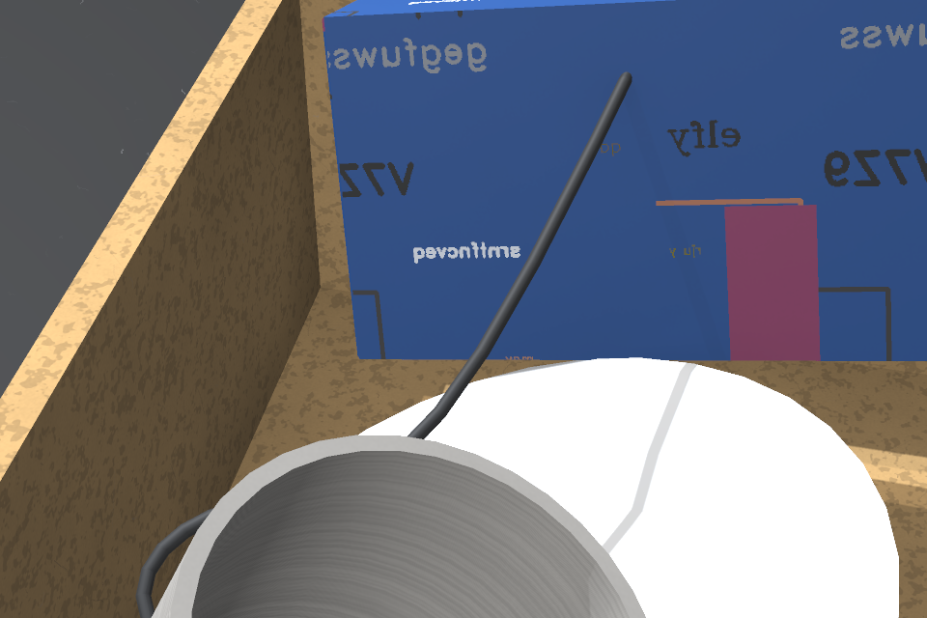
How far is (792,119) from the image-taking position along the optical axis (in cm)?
41.9

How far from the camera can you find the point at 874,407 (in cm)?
54.6

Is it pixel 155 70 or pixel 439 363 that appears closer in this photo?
pixel 439 363

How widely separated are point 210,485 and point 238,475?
0.077 ft

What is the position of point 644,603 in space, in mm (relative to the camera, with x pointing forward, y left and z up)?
(397, -40, -65)

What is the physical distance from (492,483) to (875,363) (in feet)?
0.964

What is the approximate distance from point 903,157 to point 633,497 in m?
0.101

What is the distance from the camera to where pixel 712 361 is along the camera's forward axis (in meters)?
0.562

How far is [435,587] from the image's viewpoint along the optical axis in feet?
1.039

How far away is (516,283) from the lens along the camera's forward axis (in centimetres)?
40.0

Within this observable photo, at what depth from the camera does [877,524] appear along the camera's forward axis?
1.228 ft

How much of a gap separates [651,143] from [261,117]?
124mm

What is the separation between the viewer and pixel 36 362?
1.275 feet

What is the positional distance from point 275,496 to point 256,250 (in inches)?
9.31

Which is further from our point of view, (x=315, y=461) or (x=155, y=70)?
(x=155, y=70)

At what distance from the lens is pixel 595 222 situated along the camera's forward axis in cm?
43.8

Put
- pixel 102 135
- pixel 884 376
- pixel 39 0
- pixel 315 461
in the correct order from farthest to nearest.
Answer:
pixel 39 0, pixel 102 135, pixel 884 376, pixel 315 461

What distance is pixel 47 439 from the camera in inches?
15.07

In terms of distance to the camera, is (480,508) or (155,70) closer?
(480,508)

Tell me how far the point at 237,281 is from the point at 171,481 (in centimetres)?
6.3

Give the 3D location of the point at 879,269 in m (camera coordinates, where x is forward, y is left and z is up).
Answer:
(0.425, -0.098, 0.009)

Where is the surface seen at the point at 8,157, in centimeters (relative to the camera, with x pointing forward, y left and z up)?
(65.2, 16.5, 5.5)

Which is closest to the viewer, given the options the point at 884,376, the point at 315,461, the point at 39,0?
the point at 315,461
